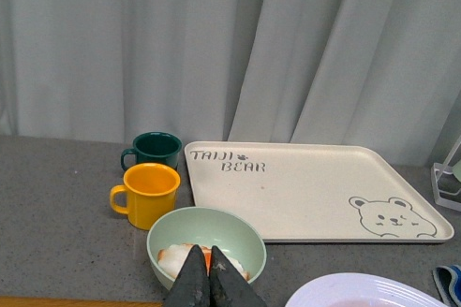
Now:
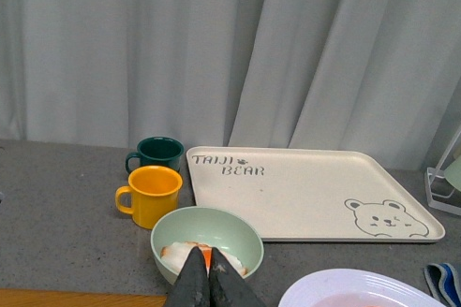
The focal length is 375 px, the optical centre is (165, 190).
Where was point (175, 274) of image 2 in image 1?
[172, 279]
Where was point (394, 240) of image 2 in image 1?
[401, 240]
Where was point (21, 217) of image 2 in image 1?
[11, 218]
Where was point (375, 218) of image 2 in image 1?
[381, 217]
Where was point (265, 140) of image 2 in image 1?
[266, 135]
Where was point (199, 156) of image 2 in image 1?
[197, 152]
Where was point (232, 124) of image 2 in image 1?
[232, 119]
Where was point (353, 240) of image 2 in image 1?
[359, 240]
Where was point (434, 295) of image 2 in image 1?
[444, 299]
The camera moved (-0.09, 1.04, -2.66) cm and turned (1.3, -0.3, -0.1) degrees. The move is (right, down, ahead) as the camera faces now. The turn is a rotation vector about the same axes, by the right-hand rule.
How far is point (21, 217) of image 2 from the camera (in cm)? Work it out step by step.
In image 1: (11, 218)
Lens distortion: small
Without the rotation = (11, 218) rotated by (-1.3, 0.3, 0.1) degrees = (13, 226)
Parallax in y = 226 - 217 = 9 px, too small to triangulate
Estimated depth ≈ 56.2 cm
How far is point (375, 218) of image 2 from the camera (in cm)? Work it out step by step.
In image 1: (381, 217)
Lens distortion: small
Without the rotation = (381, 217) rotated by (-1.3, 0.3, 0.1) degrees = (384, 226)
Parallax in x = 384 - 375 = 9 px, too small to triangulate
Estimated depth ≈ 60.5 cm
